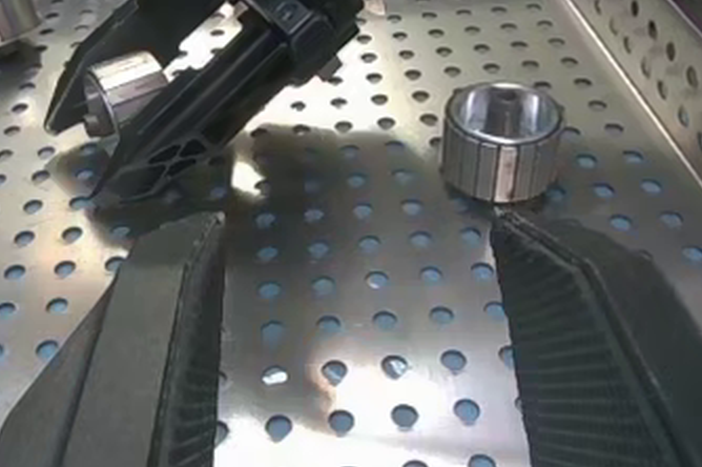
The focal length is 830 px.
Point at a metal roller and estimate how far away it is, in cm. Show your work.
Location: (505, 127)
Opposite edges: (492, 200), (509, 86)
Size in pixels = sqrt((509 - 492)^2 + (200 - 86)^2) = 115 px
Physical size: about 3.6 cm
Depth = focal length * physical size / size in pixels = 830 * 3.6 / 115 = 26.0 cm
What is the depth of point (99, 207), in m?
0.264
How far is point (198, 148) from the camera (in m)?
0.259
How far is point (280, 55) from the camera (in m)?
0.245
